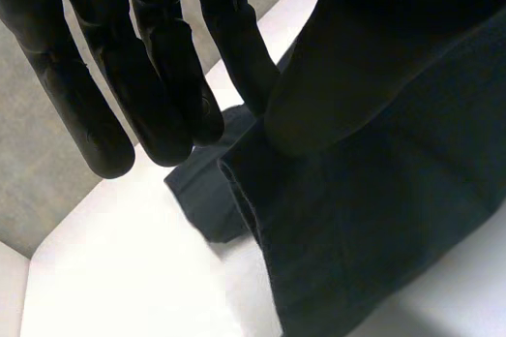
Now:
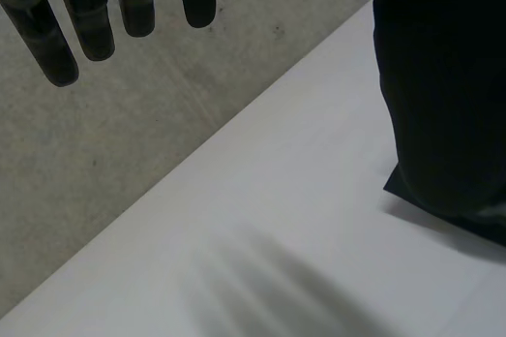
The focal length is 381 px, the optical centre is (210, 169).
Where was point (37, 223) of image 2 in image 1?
[67, 158]
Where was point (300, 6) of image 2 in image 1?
out of view
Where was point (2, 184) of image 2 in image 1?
[36, 128]
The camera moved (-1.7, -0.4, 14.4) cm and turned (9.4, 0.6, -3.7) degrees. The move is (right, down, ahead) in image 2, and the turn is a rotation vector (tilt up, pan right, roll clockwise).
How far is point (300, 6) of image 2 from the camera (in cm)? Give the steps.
In image 1: out of view, so can't triangulate
Depth: about 72.9 cm
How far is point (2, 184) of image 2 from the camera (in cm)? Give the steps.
In image 1: (36, 128)
Lens distortion: small
Without the rotation = (36, 128) rotated by (-9.4, -0.6, 3.7) degrees = (33, 179)
Parallax in x = 33 - 2 = 31 px
Pixels from centre = 33 - 210 = -177 px
Depth = (focal length * move right - pixels from centre * move ahead) / parallax = (381 * (-1.7) - (-177) * 14.4) / 31 = (-647.7 - (-2548.8)) / 31 = 1901.1 / 31 = 61.3 cm
